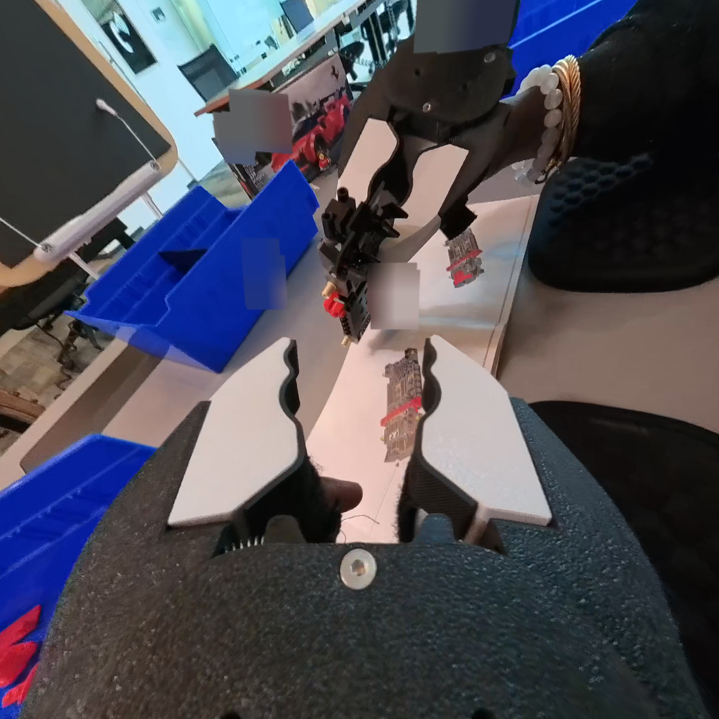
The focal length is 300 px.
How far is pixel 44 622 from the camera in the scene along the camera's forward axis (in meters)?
0.238

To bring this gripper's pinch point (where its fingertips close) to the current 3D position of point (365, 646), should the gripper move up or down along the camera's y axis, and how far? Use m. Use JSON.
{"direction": "down", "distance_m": 0.049}

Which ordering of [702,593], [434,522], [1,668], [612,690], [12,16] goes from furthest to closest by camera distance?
[12,16] > [1,668] > [702,593] > [434,522] > [612,690]

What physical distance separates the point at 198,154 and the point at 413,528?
568.2 cm

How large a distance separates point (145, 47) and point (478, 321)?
5845 millimetres

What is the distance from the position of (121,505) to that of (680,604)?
7.67 inches

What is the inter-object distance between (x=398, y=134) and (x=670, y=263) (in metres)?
0.205

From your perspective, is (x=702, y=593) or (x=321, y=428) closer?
(x=702, y=593)

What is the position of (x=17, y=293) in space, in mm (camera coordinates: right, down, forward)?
(-1409, -274, 1243)

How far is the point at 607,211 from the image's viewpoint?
25.0cm

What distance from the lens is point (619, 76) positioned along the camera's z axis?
0.199m

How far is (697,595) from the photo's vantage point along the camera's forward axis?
0.386 ft

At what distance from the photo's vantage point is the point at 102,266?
3.539 meters

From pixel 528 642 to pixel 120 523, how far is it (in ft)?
0.244

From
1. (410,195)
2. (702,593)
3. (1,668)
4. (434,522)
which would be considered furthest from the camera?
(1,668)

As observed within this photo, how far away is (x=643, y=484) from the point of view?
0.470ft

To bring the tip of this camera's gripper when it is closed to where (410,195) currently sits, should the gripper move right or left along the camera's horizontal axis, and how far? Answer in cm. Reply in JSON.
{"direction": "right", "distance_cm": 3.1}

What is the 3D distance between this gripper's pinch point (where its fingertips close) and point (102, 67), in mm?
609

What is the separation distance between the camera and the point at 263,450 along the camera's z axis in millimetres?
75

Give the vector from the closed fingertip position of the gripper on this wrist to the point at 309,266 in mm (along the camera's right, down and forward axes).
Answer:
(-70, -123, 283)

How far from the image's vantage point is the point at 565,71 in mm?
203

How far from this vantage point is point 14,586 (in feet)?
0.733

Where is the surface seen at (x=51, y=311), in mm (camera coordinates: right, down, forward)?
(-1882, -294, 1845)

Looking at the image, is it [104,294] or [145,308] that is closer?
[104,294]

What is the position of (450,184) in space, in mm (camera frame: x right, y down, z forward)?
(54, -103, 178)

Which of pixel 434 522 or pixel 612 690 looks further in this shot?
pixel 434 522
